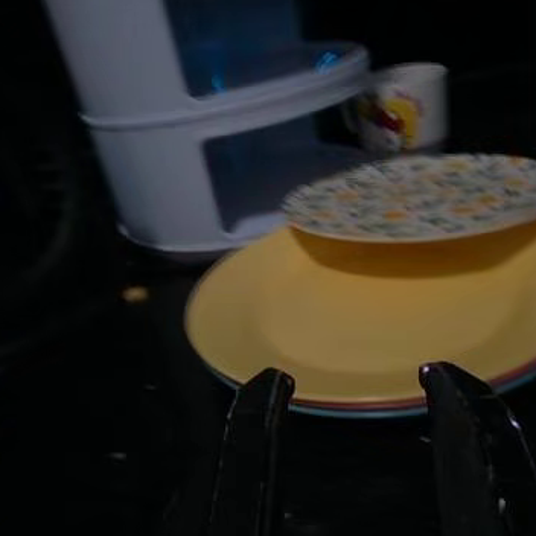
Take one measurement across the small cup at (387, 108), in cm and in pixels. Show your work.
Physical size ~ 8.6 cm
Edge pixels: (350, 108), (446, 108)
Size in pixels = 446 - 350 = 96 px
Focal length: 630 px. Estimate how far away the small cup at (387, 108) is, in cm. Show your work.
Distance = focal length * physical size / size in pixels = 630 * 8.6 / 96 = 56.4 cm
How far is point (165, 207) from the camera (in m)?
0.465
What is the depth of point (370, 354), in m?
0.313
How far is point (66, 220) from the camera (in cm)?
40.2
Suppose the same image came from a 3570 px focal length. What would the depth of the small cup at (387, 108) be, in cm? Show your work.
Distance = focal length * physical size / size in pixels = 3570 * 8.6 / 96 = 319.8 cm
